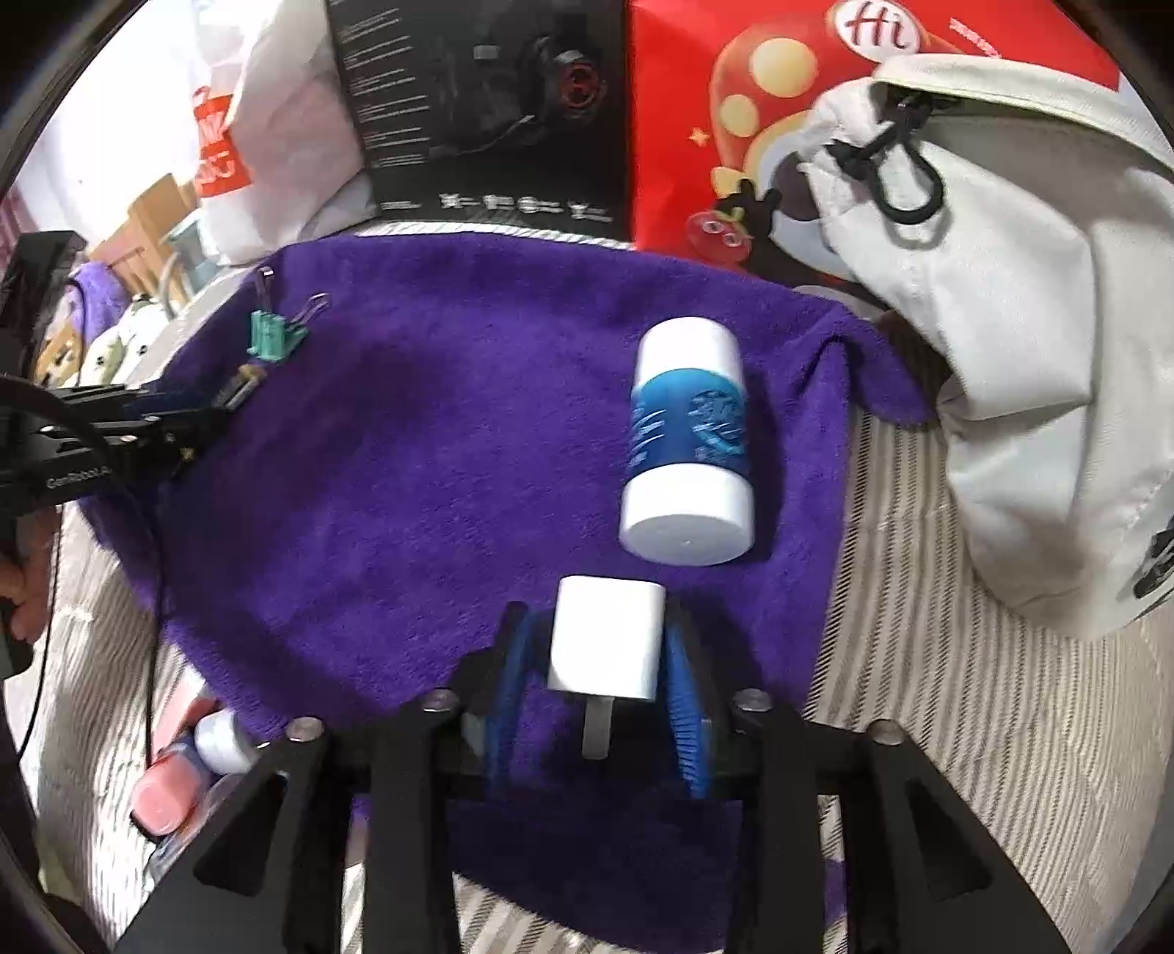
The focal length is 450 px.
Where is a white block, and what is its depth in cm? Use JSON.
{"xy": [605, 643], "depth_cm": 10.0}
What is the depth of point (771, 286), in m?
0.150
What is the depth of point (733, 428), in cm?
12.1
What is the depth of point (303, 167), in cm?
21.3
